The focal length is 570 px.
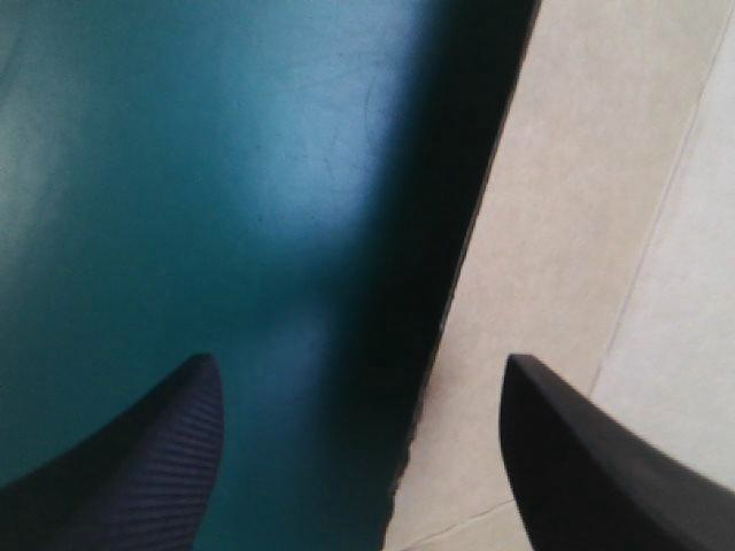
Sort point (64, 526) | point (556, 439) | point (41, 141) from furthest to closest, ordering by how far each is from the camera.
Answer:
point (41, 141) → point (556, 439) → point (64, 526)

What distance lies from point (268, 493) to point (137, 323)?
0.228 feet

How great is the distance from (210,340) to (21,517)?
0.107 meters

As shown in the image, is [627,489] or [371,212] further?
[371,212]

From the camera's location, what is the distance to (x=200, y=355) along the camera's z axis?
0.375ft

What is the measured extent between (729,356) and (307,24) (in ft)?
0.696

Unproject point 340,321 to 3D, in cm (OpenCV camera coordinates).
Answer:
(-0.7, 2.4, 17.9)

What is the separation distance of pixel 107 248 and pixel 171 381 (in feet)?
0.234

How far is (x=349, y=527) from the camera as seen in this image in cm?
19.3

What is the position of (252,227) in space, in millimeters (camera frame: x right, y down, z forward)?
(-33, -6, 167)

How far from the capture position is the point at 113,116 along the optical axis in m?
0.152

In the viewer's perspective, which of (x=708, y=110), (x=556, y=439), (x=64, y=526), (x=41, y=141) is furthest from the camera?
(x=708, y=110)

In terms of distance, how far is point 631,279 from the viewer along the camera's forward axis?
0.700 feet

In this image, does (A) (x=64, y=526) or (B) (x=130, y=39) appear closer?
(A) (x=64, y=526)

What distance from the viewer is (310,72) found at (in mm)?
163

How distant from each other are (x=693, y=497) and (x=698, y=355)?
189mm

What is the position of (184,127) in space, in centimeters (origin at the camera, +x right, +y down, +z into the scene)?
(-4.9, -3.3, 15.7)

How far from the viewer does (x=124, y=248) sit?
6.26 inches

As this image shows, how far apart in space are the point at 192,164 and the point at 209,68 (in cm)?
2.7

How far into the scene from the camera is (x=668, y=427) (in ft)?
0.771

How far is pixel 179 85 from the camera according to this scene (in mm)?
155

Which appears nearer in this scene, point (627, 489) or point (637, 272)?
point (627, 489)

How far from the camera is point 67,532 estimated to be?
6.0 cm
